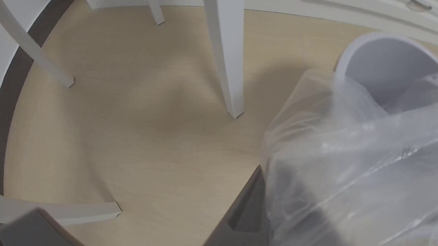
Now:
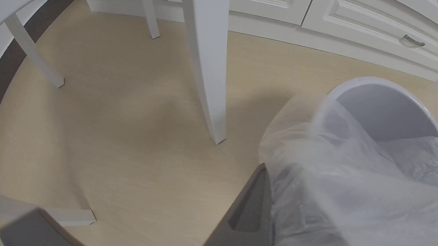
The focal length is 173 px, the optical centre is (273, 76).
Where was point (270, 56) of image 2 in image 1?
[278, 29]
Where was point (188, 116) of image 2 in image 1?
[203, 94]
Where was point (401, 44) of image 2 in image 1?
[408, 8]
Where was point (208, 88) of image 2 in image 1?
[227, 50]
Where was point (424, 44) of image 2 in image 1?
[431, 7]
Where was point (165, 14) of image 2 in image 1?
out of view
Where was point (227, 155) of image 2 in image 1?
[246, 128]
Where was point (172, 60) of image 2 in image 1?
[180, 42]
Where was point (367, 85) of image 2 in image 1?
[382, 39]
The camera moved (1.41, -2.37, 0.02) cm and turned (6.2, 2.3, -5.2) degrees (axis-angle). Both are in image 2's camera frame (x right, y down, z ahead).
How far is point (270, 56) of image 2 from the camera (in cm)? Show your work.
Match in image 1: (278, 29)
Lens distortion: small
With the camera's turn undone = (278, 29) rotated by (-6.2, -2.3, 5.2) degrees = (274, 49)
Disparity in y = 49 − 56 = -7 px, too small to triangulate
Estimated depth ≈ 51.4 cm
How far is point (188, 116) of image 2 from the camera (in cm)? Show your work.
Match in image 1: (203, 94)
Lens distortion: too large to triangulate
Estimated depth ≈ 35.5 cm
